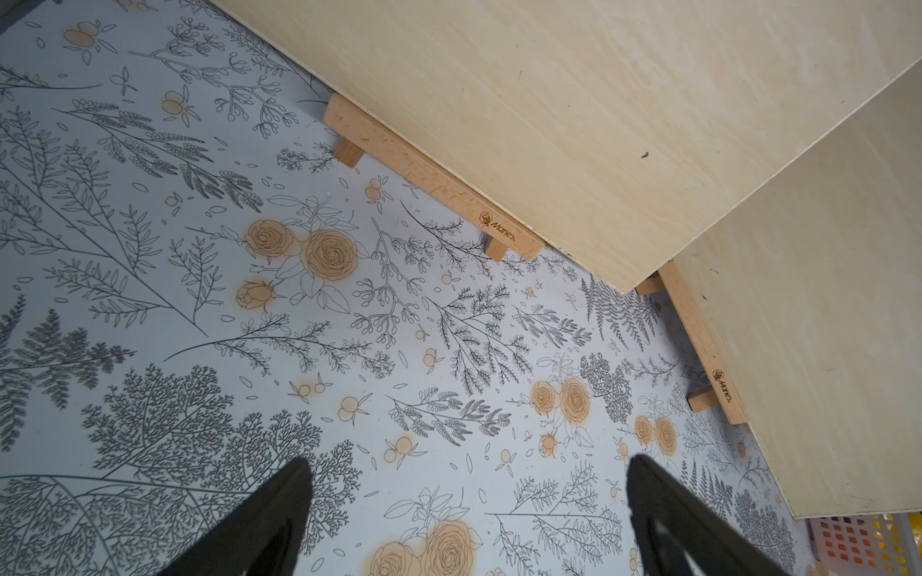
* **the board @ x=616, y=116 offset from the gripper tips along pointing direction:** 0.194m
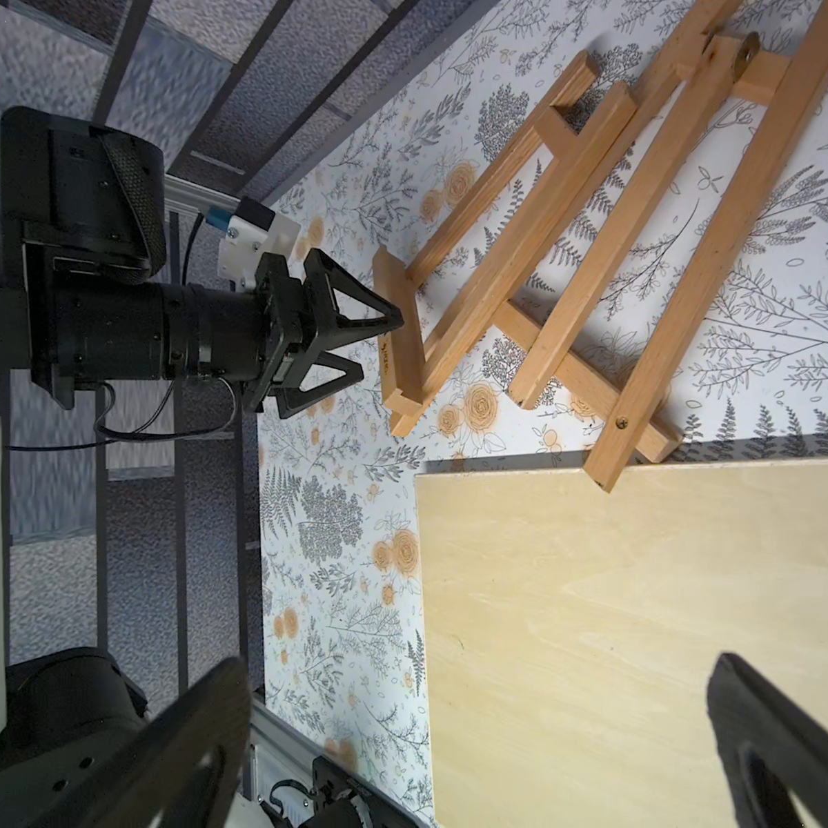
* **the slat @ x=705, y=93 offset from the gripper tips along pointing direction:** 0.248m
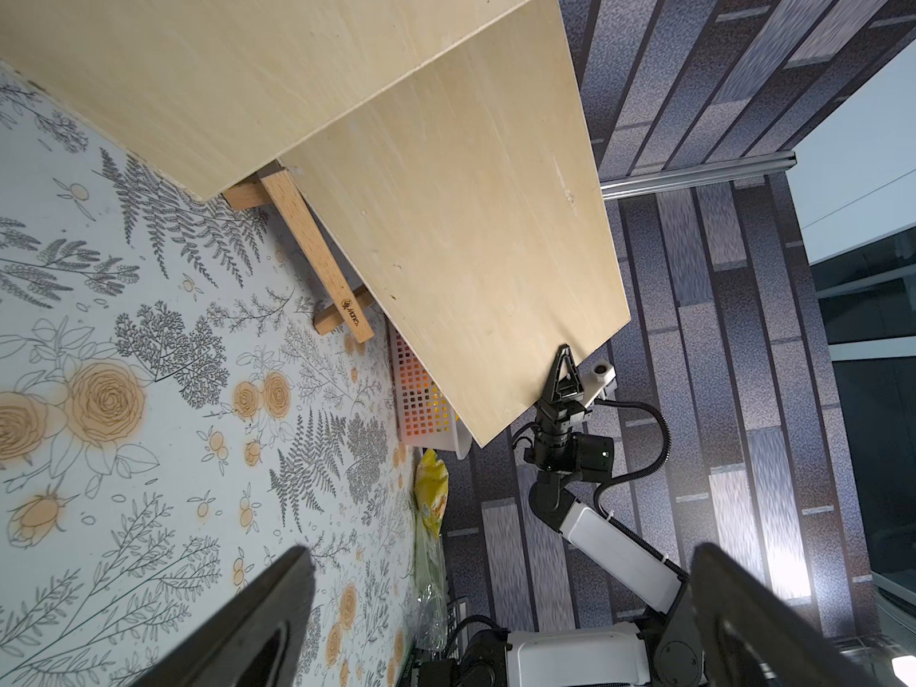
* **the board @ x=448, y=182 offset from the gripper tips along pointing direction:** 0.354m
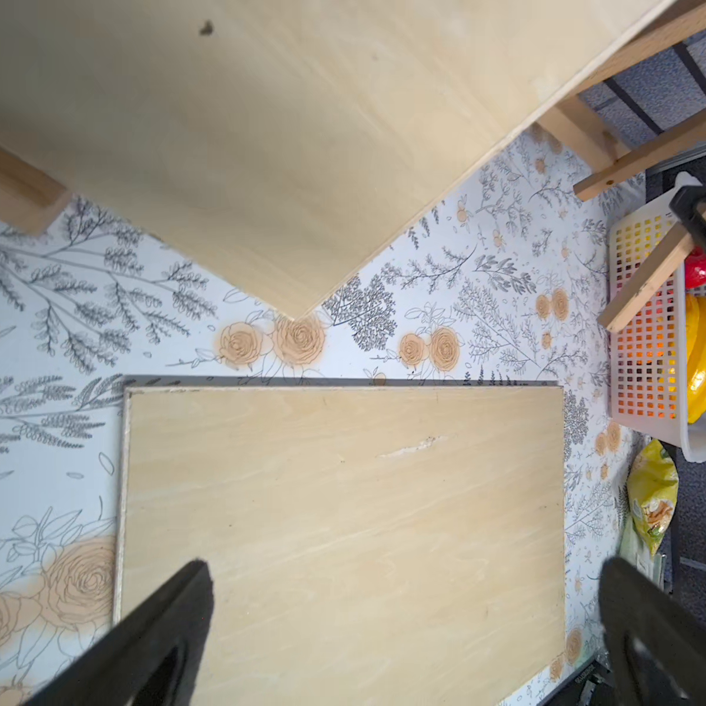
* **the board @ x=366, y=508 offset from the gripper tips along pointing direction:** 0.165m
